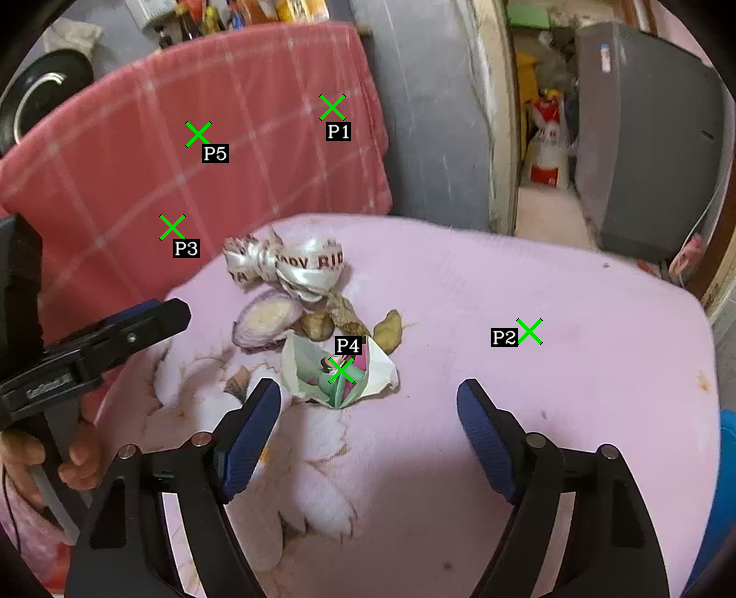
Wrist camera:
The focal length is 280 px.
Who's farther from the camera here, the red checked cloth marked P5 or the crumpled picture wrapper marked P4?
The red checked cloth is the more distant one.
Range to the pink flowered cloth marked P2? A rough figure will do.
About 13 cm from the camera.
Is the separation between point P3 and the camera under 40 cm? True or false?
True
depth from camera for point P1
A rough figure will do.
I'd say 35 cm.
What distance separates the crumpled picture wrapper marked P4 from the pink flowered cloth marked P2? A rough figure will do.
Approximately 10 cm.
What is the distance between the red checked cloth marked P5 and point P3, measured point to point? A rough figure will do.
10 cm or so.
